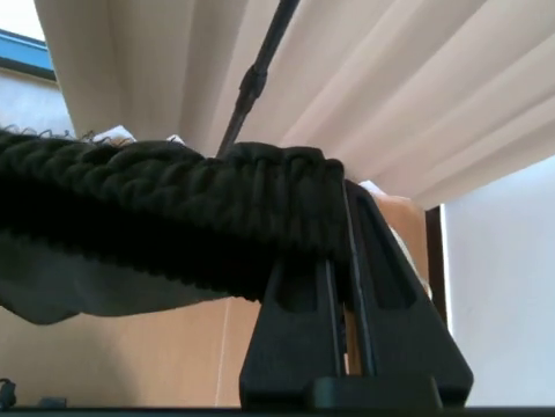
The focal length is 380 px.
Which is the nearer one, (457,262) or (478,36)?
(478,36)

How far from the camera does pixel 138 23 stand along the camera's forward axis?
0.831 m

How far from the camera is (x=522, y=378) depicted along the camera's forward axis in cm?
110.3

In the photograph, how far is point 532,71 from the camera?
31.49 inches

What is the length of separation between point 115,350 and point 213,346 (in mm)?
289

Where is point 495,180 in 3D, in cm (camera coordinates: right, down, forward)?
(77.5, -10.0, 128.1)

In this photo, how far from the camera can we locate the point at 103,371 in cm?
112.4

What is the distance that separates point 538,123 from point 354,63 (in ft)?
1.882

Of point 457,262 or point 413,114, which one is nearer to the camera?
point 413,114

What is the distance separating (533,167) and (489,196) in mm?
189

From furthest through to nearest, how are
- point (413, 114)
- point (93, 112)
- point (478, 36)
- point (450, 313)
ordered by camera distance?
point (450, 313), point (93, 112), point (413, 114), point (478, 36)

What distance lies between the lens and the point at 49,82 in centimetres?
130.7

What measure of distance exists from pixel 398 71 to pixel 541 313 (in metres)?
0.851

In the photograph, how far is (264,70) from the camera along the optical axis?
0.535 metres

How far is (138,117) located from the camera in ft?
3.848

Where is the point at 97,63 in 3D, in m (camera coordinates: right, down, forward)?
(-0.450, -0.366, 0.980)

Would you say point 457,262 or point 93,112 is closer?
point 93,112

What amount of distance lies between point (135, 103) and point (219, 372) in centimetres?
85.9

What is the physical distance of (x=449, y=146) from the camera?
1157 millimetres

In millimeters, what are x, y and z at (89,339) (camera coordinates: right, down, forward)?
(-546, 385, 1137)

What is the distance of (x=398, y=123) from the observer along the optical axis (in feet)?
3.455

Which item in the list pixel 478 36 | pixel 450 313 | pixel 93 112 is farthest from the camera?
pixel 450 313

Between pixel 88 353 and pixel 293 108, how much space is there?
917 millimetres
